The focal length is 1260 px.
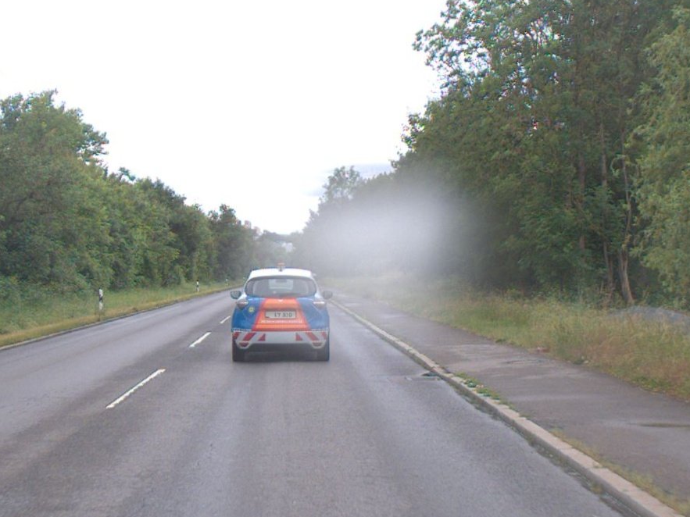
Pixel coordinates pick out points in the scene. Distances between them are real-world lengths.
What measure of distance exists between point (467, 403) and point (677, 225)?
413 cm

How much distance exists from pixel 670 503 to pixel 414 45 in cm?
4132

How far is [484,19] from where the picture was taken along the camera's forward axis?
3865 centimetres

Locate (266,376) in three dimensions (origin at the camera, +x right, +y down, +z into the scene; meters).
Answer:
(-1.16, 1.64, 18.45)

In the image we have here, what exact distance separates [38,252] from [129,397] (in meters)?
39.1

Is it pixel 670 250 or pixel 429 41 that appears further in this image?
pixel 429 41

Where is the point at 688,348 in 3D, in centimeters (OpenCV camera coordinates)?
(406, 102, 1513)

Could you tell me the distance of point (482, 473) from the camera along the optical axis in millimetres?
9586

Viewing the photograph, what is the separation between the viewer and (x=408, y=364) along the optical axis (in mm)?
21166

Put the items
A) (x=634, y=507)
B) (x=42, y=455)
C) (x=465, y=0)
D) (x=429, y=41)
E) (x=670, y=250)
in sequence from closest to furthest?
(x=634, y=507) → (x=42, y=455) → (x=670, y=250) → (x=465, y=0) → (x=429, y=41)

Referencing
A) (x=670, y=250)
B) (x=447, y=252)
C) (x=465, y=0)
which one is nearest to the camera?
(x=670, y=250)

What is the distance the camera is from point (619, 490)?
871 centimetres

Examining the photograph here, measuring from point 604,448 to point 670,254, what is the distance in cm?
999

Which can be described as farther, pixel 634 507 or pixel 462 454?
pixel 462 454

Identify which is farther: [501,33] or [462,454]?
[501,33]

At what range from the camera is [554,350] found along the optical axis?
70.7 feet

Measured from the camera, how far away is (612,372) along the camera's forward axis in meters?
16.7

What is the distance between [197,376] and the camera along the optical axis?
18.4m

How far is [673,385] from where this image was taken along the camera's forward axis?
14.7m

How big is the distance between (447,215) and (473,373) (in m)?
48.3

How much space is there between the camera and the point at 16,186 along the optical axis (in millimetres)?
40120

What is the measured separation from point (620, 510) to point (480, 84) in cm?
3475

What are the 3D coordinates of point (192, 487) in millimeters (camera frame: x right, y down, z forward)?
(-1080, 1548, 8874)
